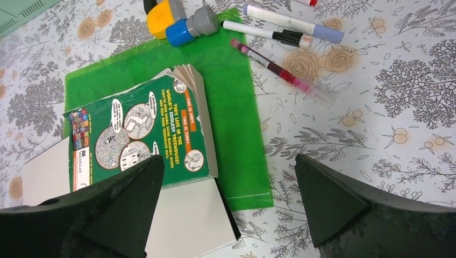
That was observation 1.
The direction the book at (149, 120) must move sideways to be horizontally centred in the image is right.
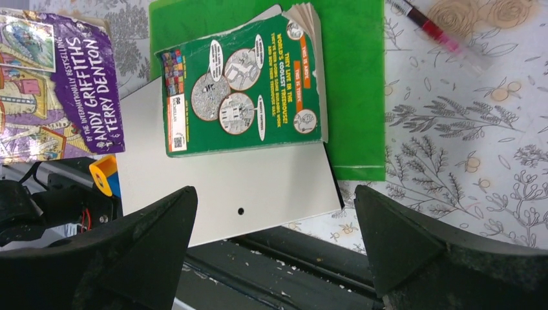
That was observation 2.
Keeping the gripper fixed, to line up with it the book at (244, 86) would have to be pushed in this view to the right.
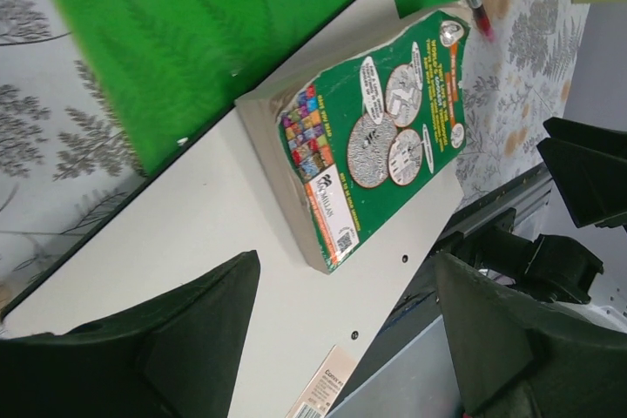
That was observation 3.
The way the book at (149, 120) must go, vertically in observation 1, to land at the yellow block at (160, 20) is up.
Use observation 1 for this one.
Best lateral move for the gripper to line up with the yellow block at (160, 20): left.
